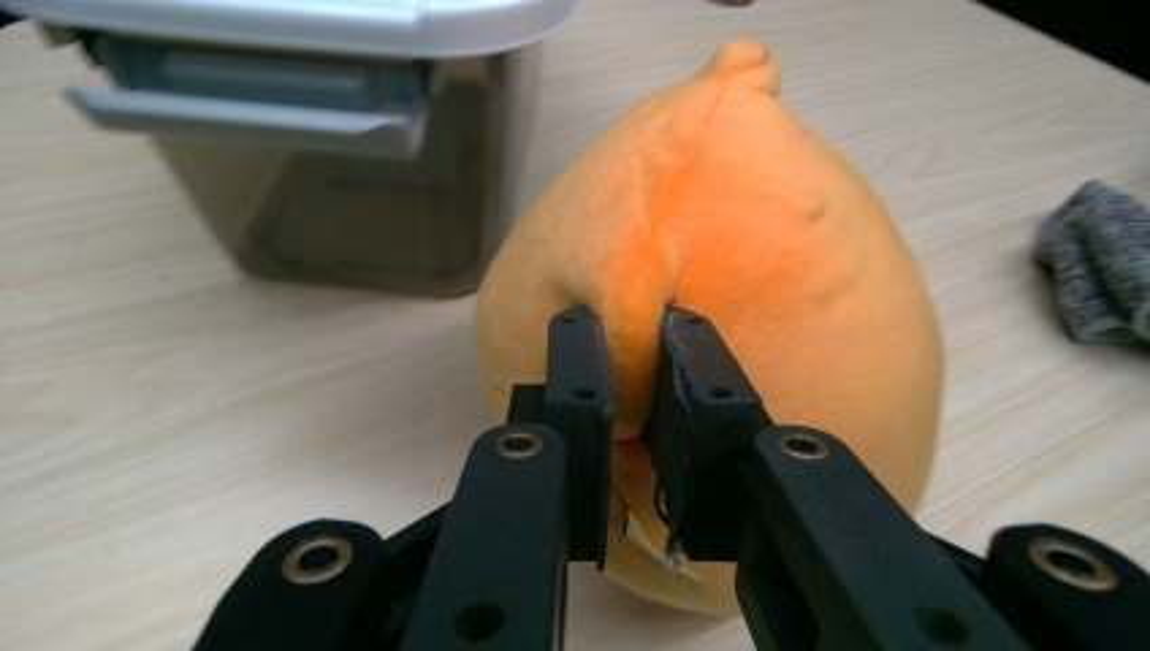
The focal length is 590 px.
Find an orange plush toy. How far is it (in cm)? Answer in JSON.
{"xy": [711, 215], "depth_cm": 10.9}
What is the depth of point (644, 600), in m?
0.19
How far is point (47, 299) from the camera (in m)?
0.25
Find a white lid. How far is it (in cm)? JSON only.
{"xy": [394, 28], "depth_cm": 15.1}
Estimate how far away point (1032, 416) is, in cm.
24.7
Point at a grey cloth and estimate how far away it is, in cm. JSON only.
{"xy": [1091, 242], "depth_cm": 27.3}
